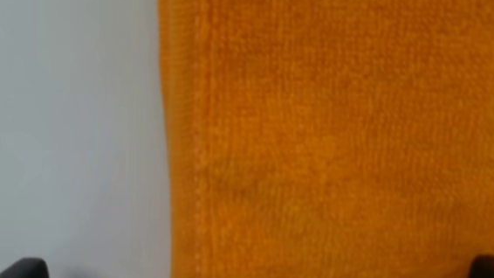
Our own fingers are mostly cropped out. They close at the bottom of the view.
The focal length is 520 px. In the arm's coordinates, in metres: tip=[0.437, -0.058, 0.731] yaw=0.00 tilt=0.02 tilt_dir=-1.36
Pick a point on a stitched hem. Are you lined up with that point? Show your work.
Stitched hem: at (187, 190)
Going straight down, the gripper lands at: (256, 275)
Offset right in the picture ~ -0.014 m
Offset up in the picture ~ 0.021 m
Picture right, in the arm's axes = (cos(yaw), sin(yaw)) = (cos(0.00), sin(0.00)) = (1.000, 0.000)
Picture up, in the arm's axes = (-sin(yaw), cos(yaw)) = (0.000, 1.000)
Move = offset right * picture right + offset up * picture up = -0.014 * (1.000, 0.000) + 0.021 * (0.000, 1.000) = (-0.014, 0.021) m
Goal = tip + move = (0.437, -0.058) + (-0.014, 0.021) = (0.423, -0.037) m
Distance to move = sqrt((-0.014)**2 + 0.021**2) = 0.025 m
Lined up (within 0.02 m)? 0.025 >= 0.02, so no
